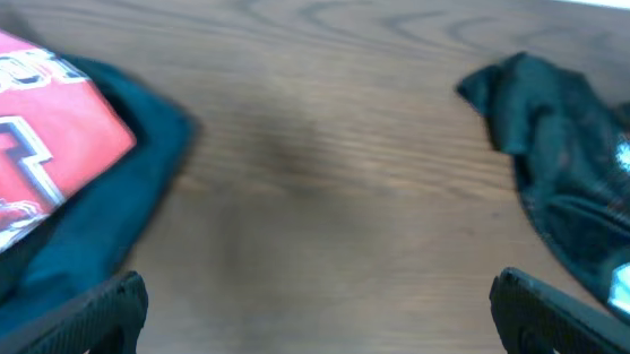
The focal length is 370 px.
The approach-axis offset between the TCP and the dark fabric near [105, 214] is 14.5 cm.
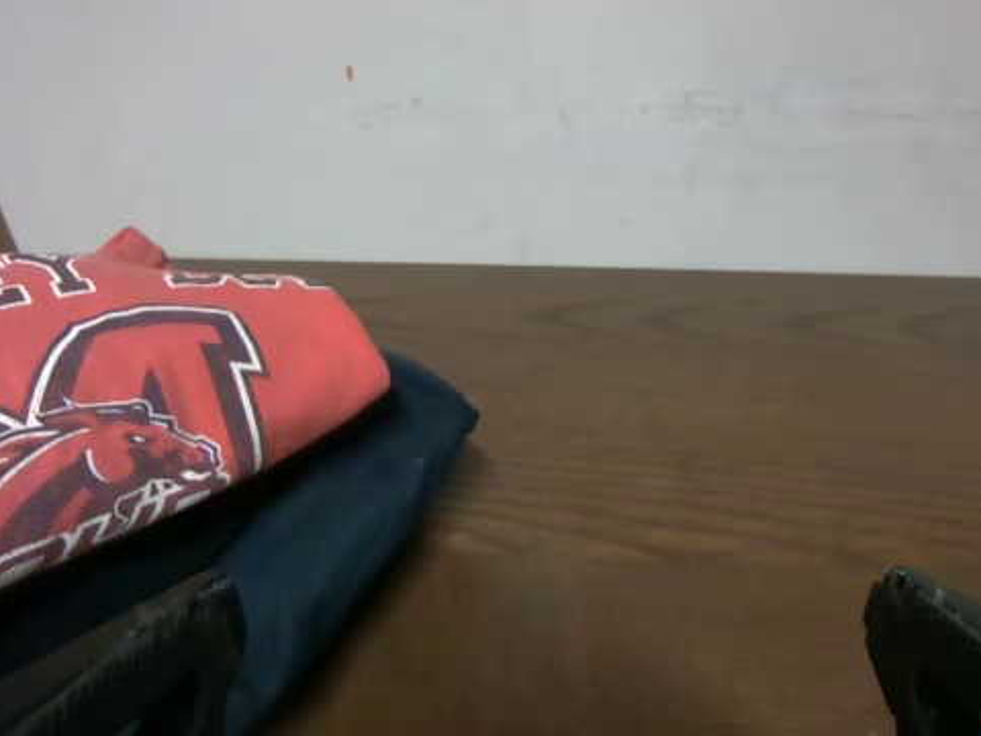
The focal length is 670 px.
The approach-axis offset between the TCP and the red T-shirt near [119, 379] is 10.9 cm.
